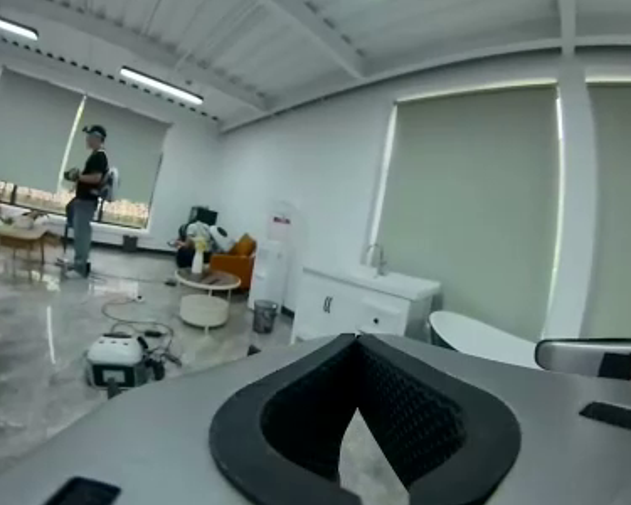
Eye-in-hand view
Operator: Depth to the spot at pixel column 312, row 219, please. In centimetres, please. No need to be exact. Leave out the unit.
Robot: 282
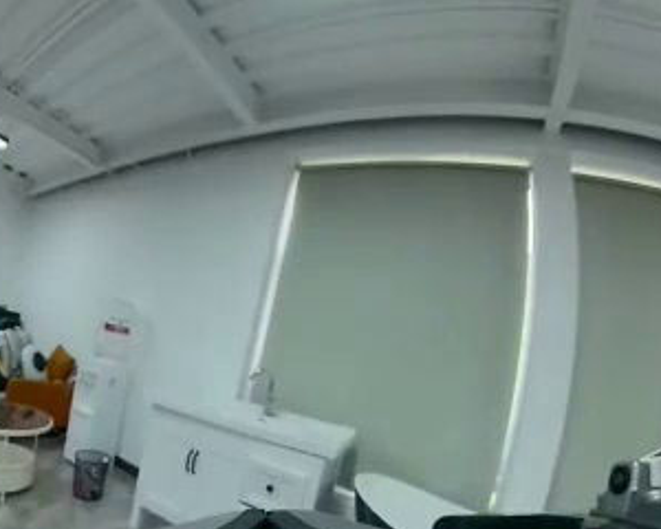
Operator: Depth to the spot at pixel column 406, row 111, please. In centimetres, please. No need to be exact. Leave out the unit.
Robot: 210
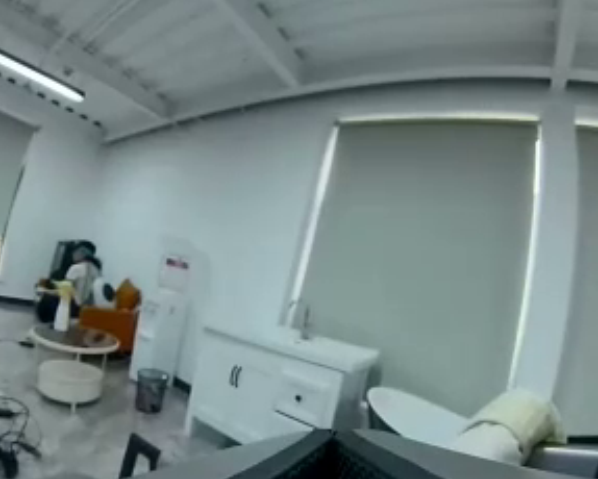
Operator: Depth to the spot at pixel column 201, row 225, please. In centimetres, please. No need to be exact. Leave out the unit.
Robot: 290
